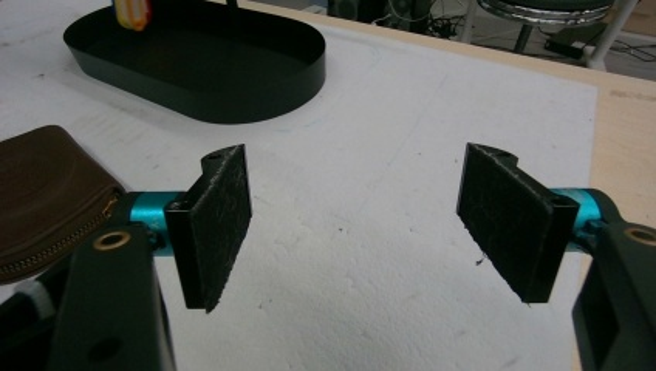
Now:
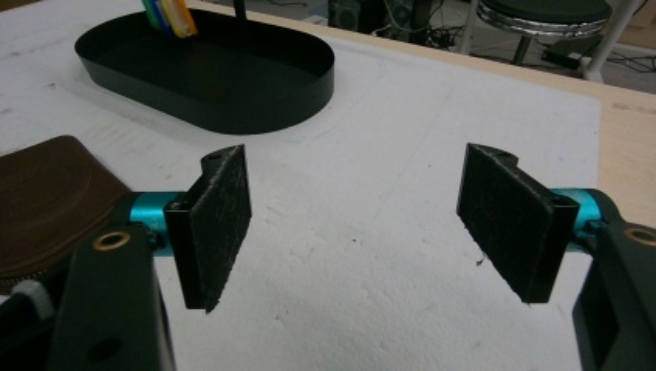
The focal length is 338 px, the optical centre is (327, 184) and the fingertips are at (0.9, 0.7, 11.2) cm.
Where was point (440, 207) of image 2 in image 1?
[428, 196]
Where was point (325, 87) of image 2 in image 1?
[316, 75]
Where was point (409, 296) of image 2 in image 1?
[394, 284]
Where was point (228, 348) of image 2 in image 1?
[210, 337]
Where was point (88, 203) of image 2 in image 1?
[73, 192]
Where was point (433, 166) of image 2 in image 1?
[423, 154]
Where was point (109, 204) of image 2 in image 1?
[93, 193]
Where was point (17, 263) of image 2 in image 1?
[0, 252]
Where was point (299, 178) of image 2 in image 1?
[287, 167]
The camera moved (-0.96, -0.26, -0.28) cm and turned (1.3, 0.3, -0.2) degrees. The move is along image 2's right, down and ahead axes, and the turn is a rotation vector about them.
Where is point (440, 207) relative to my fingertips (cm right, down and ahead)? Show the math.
In image 1: (428, 196)
Lens distortion: small
Corrected for the turn = (428, 196) rotated by (-1.3, -0.3, 0.2) degrees = (426, 204)
Parallax in x = 426 − 440 = -14 px
Pixels from centre = 426 − 327 = 99 px
Depth = (focal length × move right − pixels from centre × move ahead) ÷ parallax = (338 × (-0.96) − 99 × (-0.28)) ÷ (-14) = (-324.48 − (-27.72)) ÷ (-14) = -296.76 ÷ (-14) = 21.2 cm
Right of the camera = (x − centre x) × depth ÷ focal length = (440 − 327) × 21.2 ÷ 338 = 7.1 cm
Down from the camera = (y − centre y) × depth ÷ focal length = (207 − 184) × 21.2 ÷ 338 = 1.4 cm
Offset = (right, down, depth) − fingertips = (7.1, 1.4, 21.2) − (0.9, 0.7, 11.2) = (6.2, 0.7, 10.0) cm
Between the fingers? no
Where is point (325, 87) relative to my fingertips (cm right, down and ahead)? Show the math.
In image 1: (316, 75)
Lens distortion: small, but the shift is too small to rely on once the turn is undone
Estimated depth ≈ 29.6 cm
Right of the camera = (x − centre x) × depth ÷ focal length = (325 − 327) × 29.6 ÷ 338 = -0.2 cm
Down from the camera = (y − centre y) × depth ÷ focal length = (87 − 184) × 29.6 ÷ 338 = -8.5 cm
Offset = (right, down, depth) − fingertips = (-0.2, -8.5, 29.6) − (0.9, 0.7, 11.2) = (-1.1, -9.2, 18.4) cm
Between the fingers? no
